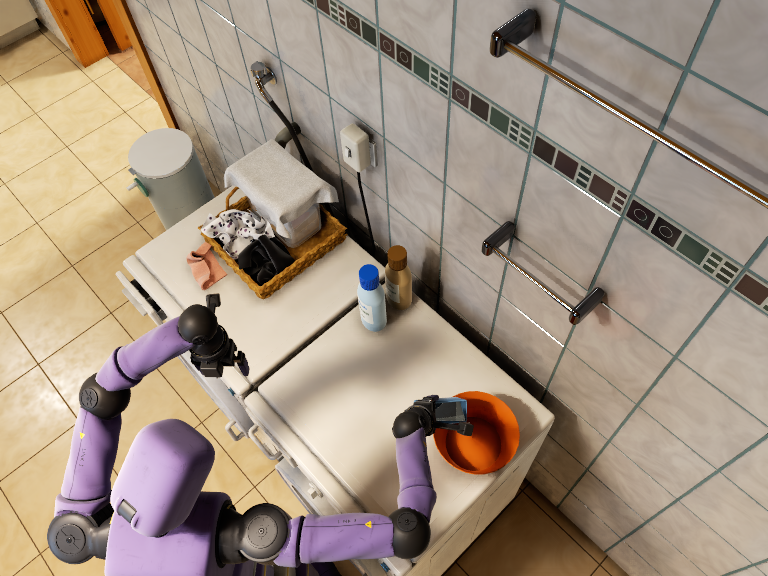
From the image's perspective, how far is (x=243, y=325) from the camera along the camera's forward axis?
70.12 inches

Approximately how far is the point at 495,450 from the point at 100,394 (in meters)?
0.908

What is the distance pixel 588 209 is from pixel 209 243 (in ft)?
3.753

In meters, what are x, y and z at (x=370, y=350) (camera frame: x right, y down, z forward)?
(-0.036, 0.165, 1.726)

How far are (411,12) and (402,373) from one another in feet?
2.877

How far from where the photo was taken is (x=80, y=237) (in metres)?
2.996

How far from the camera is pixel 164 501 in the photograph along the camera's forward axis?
36.90 inches

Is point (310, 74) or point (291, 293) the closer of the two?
point (310, 74)

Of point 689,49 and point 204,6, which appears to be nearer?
point 689,49

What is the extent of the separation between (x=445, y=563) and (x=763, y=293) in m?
1.355

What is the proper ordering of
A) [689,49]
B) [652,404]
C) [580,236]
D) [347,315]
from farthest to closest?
[347,315]
[652,404]
[580,236]
[689,49]

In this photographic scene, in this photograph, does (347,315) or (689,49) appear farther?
(347,315)

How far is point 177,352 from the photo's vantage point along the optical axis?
3.543 ft

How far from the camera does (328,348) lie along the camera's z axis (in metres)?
1.734

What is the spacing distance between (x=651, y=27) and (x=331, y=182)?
1255 millimetres

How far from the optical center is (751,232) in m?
0.928

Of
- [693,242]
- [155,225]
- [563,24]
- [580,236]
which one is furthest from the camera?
[155,225]

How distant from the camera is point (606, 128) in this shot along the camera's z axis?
1014mm

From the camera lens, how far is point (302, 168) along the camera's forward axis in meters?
1.792

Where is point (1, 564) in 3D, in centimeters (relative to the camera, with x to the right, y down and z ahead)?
(-132.8, 96.0, 226.5)

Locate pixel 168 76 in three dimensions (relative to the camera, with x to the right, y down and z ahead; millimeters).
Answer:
(-855, -839, 2588)

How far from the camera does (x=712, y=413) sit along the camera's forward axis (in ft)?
4.145

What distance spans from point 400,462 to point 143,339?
509mm
